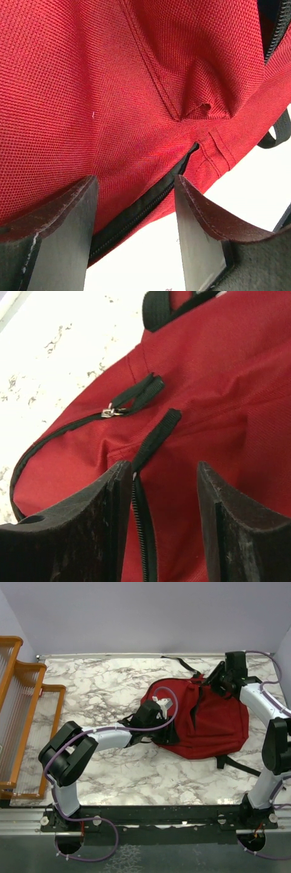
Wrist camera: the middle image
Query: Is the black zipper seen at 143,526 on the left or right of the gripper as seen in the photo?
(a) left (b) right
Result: (a) left
